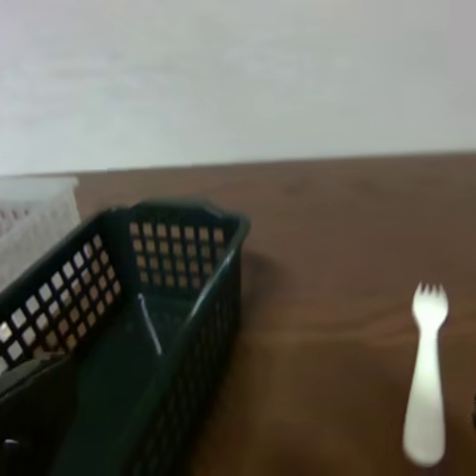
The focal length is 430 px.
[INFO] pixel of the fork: (x=423, y=370)
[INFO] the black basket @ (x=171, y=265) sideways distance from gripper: 3.4 in left
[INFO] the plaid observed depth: Not visible
